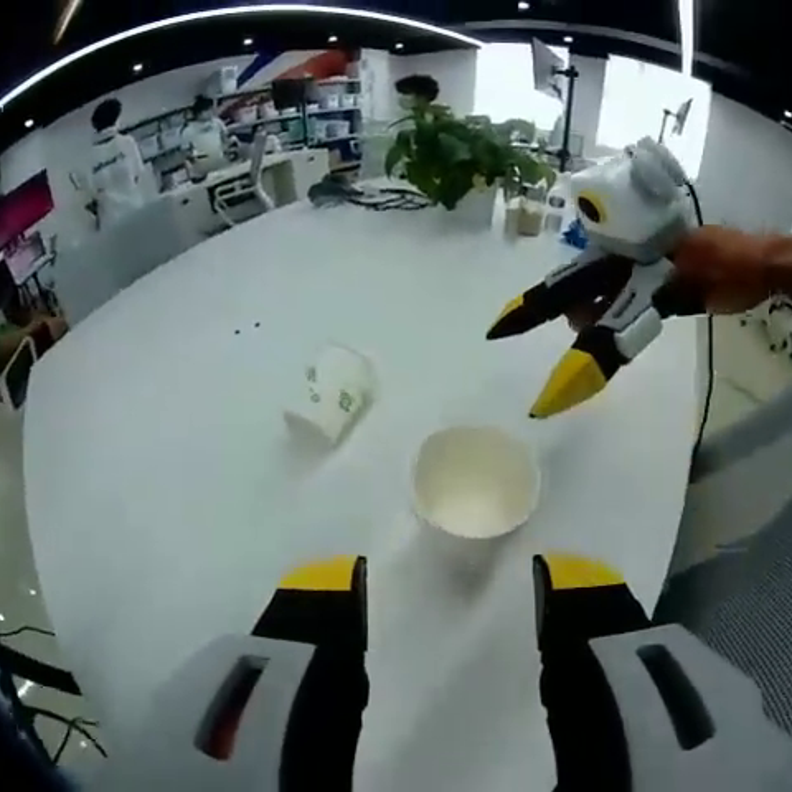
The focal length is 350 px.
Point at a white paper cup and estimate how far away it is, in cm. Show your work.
Position in the image: (477, 477)
Opposite edges: (413, 482), (538, 482)
Span in pixels = 538 - 413 = 125 px
Physical span ≈ 7.4 cm
Depth = focal length * physical span / span in pixels = 350 * 7.4 / 125 = 20.7 cm
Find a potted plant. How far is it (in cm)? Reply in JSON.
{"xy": [456, 157], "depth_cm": 59.4}
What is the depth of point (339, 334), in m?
0.452
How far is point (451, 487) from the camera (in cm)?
21.8
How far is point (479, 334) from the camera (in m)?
0.464
